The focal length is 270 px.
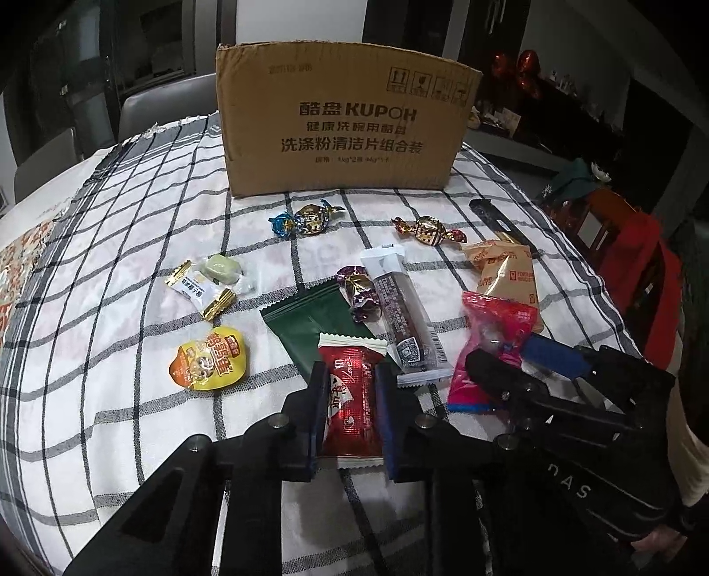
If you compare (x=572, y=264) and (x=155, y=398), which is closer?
(x=155, y=398)

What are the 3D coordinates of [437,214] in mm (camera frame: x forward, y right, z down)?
(254, 86, -87)

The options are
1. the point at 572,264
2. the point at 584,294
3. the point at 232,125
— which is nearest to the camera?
the point at 232,125

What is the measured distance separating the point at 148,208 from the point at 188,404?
233mm

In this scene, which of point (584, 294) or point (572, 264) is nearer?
point (584, 294)

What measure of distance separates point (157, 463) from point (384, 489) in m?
0.125

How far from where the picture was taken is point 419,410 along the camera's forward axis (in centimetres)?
8.4

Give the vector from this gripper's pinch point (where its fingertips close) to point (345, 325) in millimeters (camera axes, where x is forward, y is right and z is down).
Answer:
(26, -3, -21)

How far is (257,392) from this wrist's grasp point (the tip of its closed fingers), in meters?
0.054

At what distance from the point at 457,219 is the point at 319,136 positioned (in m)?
0.156

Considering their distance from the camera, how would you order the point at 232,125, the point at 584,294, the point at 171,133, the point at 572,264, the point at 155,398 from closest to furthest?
the point at 155,398, the point at 232,125, the point at 584,294, the point at 572,264, the point at 171,133

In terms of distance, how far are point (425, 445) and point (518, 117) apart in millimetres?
2848

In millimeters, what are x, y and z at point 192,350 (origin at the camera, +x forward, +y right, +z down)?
(130, -87, 27)

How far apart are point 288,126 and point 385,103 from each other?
0.085m

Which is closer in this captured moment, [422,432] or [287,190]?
[422,432]

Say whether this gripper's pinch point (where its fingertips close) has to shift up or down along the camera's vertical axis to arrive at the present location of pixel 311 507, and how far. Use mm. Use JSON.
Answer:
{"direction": "down", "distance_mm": 67}

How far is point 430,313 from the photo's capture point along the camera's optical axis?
182 mm

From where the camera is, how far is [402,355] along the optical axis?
14.3 centimetres

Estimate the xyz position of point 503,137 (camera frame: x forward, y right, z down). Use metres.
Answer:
(1.827, 1.354, -1.462)

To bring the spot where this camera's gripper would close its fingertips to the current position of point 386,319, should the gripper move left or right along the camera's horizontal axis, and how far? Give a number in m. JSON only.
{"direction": "right", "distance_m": 0.021}

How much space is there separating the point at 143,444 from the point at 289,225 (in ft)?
0.614

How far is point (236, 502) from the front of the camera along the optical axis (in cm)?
4.5

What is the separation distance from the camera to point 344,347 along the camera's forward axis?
0.128 m

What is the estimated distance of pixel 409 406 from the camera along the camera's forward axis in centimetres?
8.6

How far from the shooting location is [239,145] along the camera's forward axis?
19.2cm

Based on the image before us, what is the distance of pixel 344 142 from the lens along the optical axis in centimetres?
21.4

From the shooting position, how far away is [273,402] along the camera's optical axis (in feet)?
0.447
